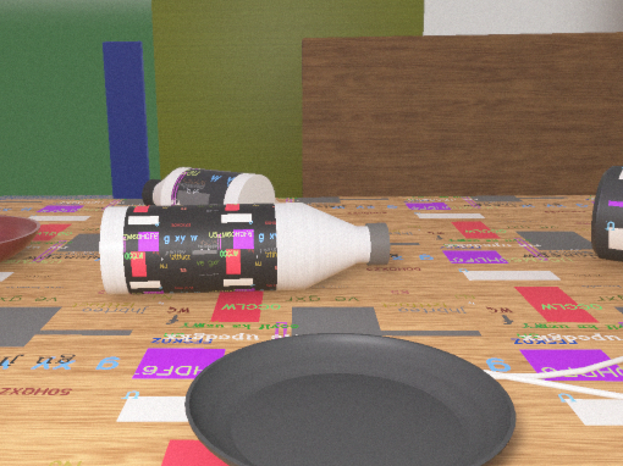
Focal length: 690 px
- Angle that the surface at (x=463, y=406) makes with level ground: 28°
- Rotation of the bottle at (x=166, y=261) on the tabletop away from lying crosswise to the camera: 6°
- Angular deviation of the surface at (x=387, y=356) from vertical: 53°
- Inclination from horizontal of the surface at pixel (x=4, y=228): 48°
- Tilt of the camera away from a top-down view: 76°
